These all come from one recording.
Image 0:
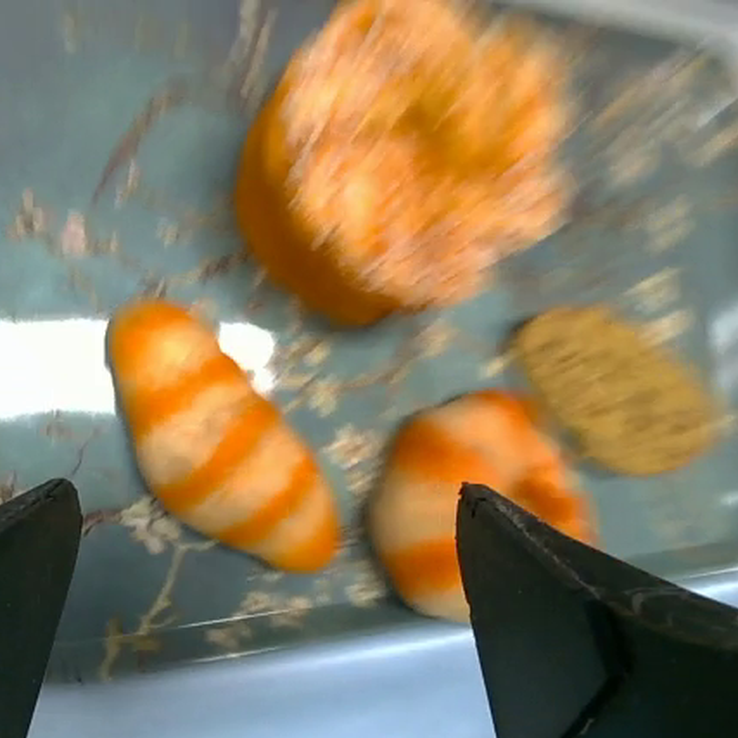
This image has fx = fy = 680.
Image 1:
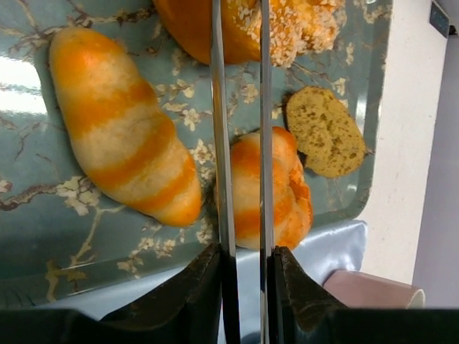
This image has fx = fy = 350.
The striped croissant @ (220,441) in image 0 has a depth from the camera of twenty-five centimetres.
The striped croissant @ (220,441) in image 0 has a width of six centimetres.
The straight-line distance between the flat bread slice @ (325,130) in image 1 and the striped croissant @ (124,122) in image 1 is twenty-one centimetres.
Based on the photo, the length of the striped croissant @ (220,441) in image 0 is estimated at thirteen centimetres.
